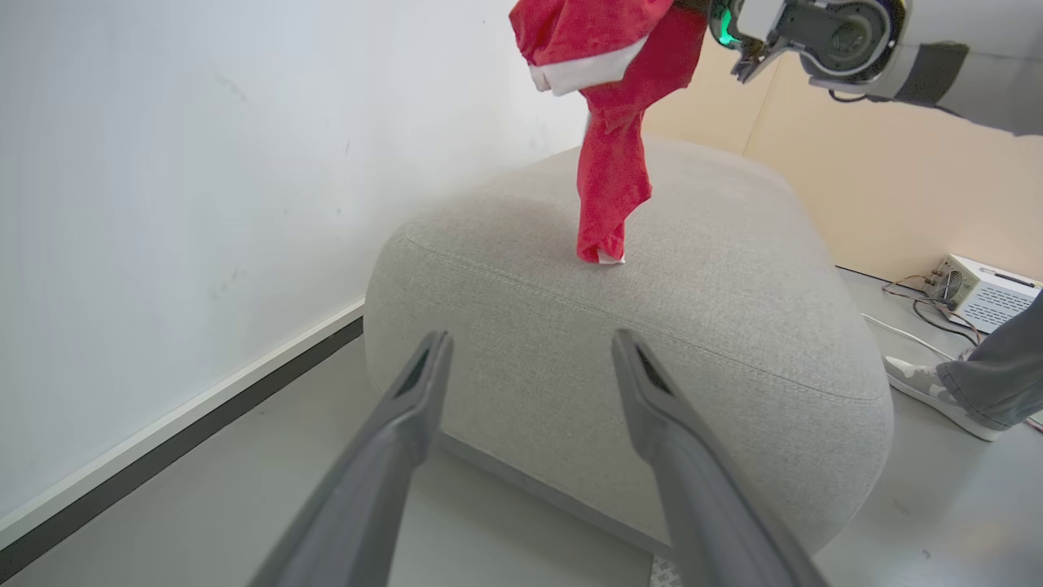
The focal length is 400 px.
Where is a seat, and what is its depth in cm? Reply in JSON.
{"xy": [717, 342], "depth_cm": 34.3}
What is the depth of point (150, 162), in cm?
38.3
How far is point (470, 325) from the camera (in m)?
0.40
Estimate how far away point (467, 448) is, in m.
0.50
